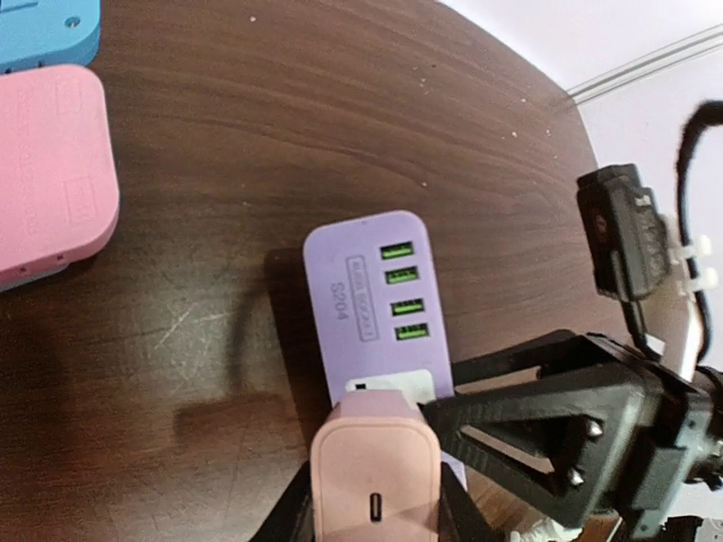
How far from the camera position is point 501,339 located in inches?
10.66

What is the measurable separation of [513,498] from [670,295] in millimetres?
210

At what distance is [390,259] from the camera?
0.14 meters

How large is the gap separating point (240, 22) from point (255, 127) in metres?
0.08

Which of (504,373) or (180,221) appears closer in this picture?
(180,221)

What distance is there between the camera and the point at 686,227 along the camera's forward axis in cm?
10.9

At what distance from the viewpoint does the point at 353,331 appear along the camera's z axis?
0.473 ft

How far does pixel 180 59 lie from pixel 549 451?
26.9 cm

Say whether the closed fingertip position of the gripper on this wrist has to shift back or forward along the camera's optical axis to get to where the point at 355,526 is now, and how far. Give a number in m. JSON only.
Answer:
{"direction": "back", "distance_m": 0.021}

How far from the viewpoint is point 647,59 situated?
0.48m

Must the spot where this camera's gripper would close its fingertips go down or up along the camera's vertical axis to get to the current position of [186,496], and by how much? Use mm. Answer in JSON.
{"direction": "down", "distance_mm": 33}

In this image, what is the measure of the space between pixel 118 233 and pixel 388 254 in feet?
0.36

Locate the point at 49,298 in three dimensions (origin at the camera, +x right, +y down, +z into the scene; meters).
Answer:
(-0.120, 0.006, 0.107)

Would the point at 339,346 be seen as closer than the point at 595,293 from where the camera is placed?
Yes

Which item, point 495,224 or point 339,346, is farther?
point 495,224

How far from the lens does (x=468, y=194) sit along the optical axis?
0.28 m

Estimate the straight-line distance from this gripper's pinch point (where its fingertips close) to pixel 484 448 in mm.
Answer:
55

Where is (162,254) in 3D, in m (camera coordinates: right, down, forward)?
(-0.085, -0.011, 0.138)

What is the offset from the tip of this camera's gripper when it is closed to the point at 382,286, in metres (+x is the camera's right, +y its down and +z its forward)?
(0.003, -0.052, 0.049)

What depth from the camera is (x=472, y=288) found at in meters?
0.26

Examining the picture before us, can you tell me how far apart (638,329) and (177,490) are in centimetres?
20.1

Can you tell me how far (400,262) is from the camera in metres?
0.14

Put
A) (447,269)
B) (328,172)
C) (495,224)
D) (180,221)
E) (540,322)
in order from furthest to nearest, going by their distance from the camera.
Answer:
(540,322) > (495,224) > (447,269) > (328,172) > (180,221)

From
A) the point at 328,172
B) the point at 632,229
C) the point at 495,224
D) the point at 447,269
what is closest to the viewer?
the point at 632,229

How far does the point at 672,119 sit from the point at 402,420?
74.4 centimetres

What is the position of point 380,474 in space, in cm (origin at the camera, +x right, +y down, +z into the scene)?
(0.2, 4.1, 7.3)

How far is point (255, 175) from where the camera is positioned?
17.2 cm
